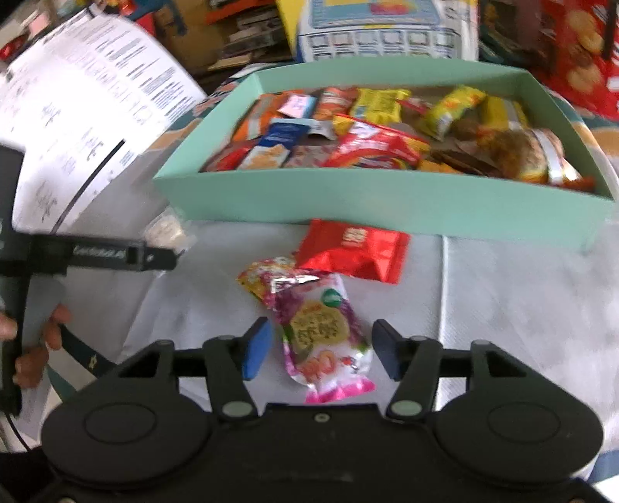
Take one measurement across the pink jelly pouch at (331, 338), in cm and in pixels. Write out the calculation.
Actual span ≈ 4.1 cm
Opposite edges: (284, 353), (360, 329)
Apparent span = sqrt((360 - 284)^2 + (353 - 329)^2) = 80 px
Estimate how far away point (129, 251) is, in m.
0.166
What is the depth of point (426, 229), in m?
0.199
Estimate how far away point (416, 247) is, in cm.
19.8
